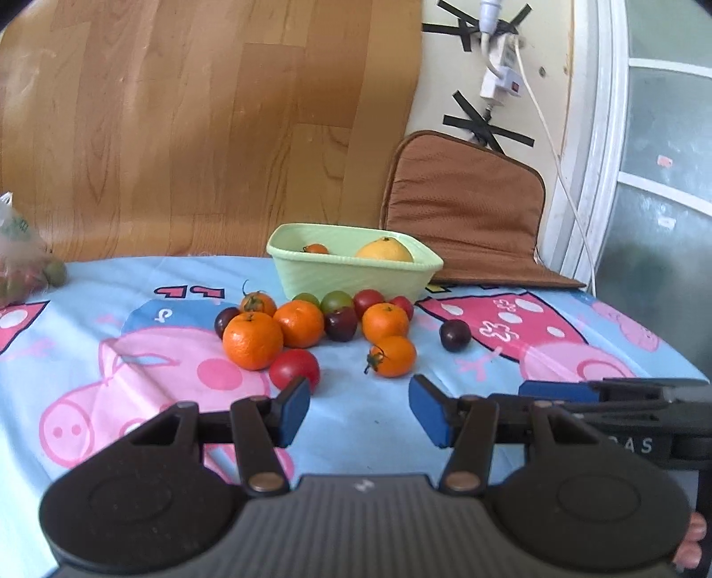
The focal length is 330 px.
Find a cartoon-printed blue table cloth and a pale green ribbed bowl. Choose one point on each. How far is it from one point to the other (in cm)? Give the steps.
Cartoon-printed blue table cloth: pixel (369, 427), depth ≈ 18.5 cm
Pale green ribbed bowl: pixel (352, 271), depth ≈ 30.1 cm
Offset across the image ≈ 10.3 cm
Depth offset = 30.1 − 18.5 = 11.6 cm
Straight-line distance = √(offset across the image² + depth offset²) = √(10.3² + 11.6²) = 15.5 cm
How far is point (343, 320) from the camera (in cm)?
26.3
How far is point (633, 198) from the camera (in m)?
0.481
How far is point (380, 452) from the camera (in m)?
0.168
